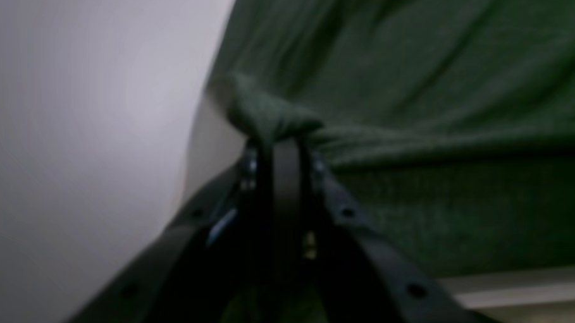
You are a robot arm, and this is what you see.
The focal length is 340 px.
Prompt: Please determine how far apart the point at (19,232) and the point at (71,251) are. Give it in inches.
Response: 1.5 inches

Prompt: The point at (30,318) and the point at (68,156): distance? Give it in inches.
Response: 4.2 inches

Prompt: Report the point-to-point distance between the point at (54,276) and the point at (198,133). Give it in inches.
Response: 5.2 inches

Prompt: What depth would a depth sensor at the camera report for the point at (26,146)? Give it in inches.
Response: 9.0 inches

Prompt: Camera distance of the point at (68,156)? Give it in inches.
Response: 9.0 inches

